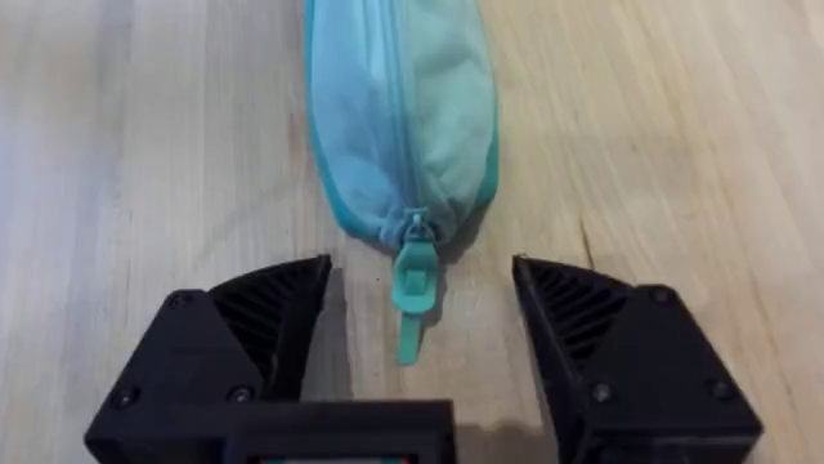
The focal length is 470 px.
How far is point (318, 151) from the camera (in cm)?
21.4
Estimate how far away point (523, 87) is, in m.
0.245
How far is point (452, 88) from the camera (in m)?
0.187
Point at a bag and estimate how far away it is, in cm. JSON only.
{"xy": [402, 105], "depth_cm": 16.7}
